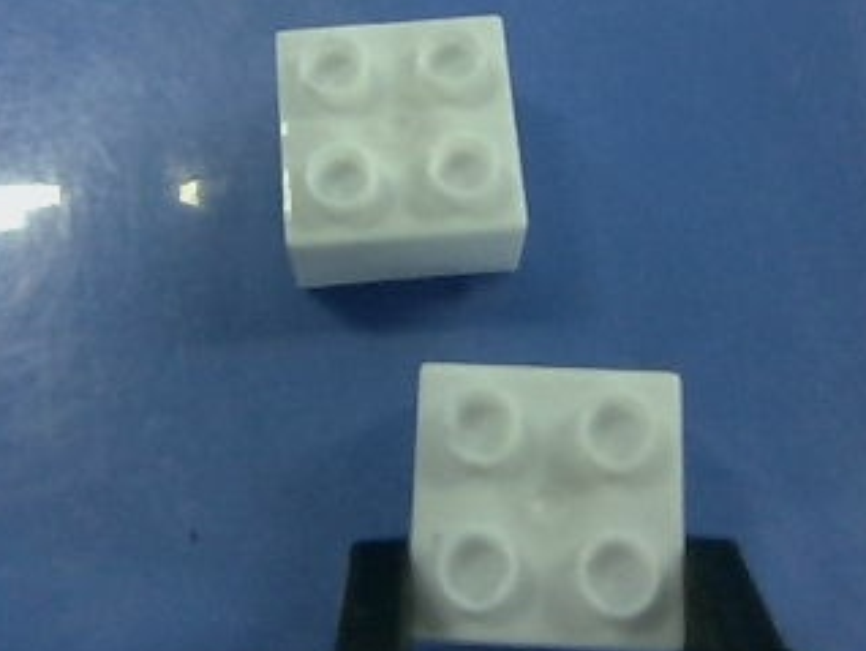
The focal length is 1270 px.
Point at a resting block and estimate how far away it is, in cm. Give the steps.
Position in the image: (404, 151)
Edges: (390, 22), (410, 280)
Apparent span = √((410 − 390)² + (280 − 22)²) = 259 px
Real span ≈ 3.6 cm
Depth = focal length × real span ÷ apparent span = 1270 × 3.6 ÷ 259 = 17.7 cm
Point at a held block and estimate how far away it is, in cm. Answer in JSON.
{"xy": [551, 505], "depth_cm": 14.6}
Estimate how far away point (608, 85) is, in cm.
19.6
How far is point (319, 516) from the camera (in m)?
0.170
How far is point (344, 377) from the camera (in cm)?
17.8
